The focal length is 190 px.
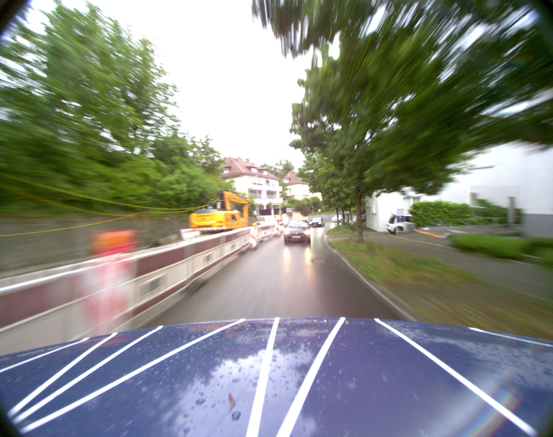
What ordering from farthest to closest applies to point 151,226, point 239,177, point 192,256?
point 239,177 → point 151,226 → point 192,256

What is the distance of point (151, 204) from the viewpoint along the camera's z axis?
1449 centimetres

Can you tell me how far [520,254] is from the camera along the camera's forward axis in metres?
5.42

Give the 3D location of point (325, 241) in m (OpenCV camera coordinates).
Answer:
(3.19, 1.40, 12.89)

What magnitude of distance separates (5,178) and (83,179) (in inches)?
132

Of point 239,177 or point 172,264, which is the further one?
point 239,177

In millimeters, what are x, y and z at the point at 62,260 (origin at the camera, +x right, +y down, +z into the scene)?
(-9358, 1743, 8450)

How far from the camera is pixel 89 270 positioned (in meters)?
8.11

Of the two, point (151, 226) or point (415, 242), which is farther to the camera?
point (151, 226)

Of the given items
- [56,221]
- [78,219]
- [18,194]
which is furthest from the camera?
[78,219]

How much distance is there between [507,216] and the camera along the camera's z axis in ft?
36.2

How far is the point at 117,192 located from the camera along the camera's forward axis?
11.5m

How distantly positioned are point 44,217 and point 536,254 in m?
17.0

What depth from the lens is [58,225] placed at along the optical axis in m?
8.64

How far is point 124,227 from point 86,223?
202cm

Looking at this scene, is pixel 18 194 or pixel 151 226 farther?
pixel 151 226

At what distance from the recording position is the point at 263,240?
13.4 m

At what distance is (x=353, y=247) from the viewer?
28.8 ft

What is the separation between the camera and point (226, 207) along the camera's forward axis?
1371 centimetres

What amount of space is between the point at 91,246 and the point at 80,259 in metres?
0.77

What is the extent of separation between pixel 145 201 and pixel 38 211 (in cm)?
533

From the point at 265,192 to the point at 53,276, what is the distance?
36670mm

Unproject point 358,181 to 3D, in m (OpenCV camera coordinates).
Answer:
(2.91, -1.40, 7.03)
